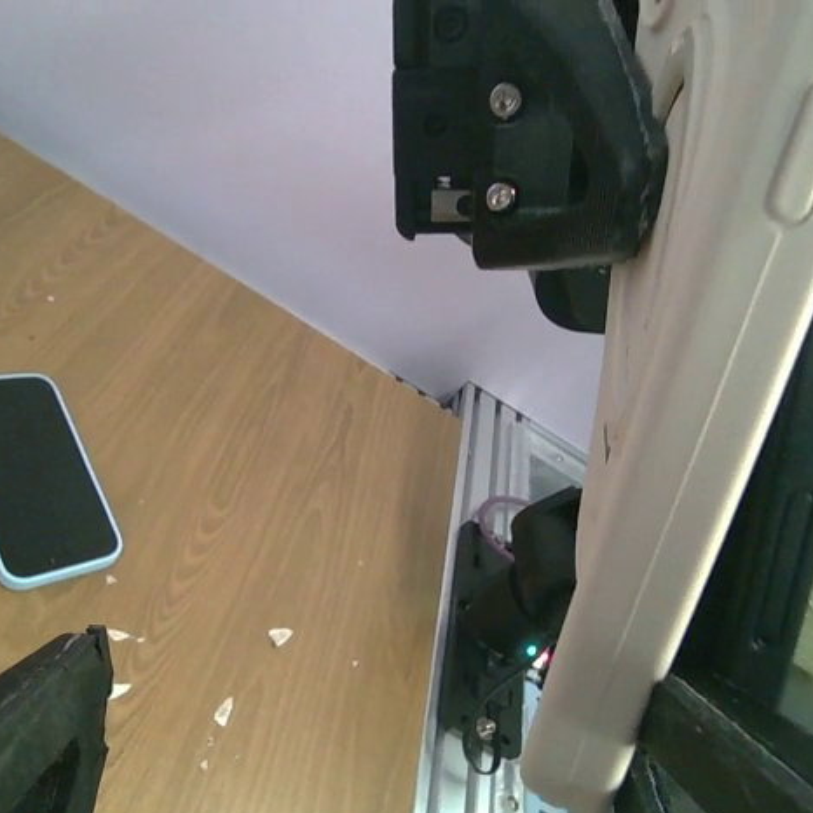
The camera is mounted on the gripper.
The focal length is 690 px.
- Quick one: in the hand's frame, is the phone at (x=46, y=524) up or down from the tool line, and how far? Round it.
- Down by 16 centimetres
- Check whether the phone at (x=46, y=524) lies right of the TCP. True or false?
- False
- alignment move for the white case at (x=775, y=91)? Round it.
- Right by 4 centimetres, up by 7 centimetres
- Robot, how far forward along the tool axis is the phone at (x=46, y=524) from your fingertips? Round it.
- About 28 centimetres
